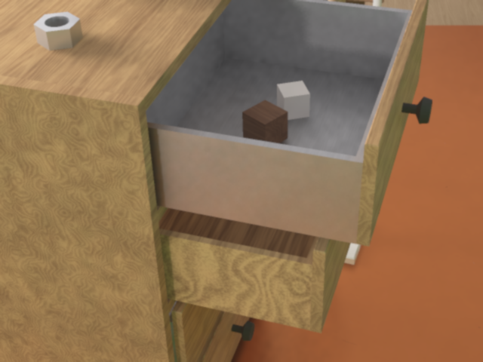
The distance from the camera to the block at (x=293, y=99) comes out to 0.89 metres.
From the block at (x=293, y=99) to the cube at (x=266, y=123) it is 0.07 metres.
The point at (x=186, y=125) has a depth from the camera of 0.90 metres.
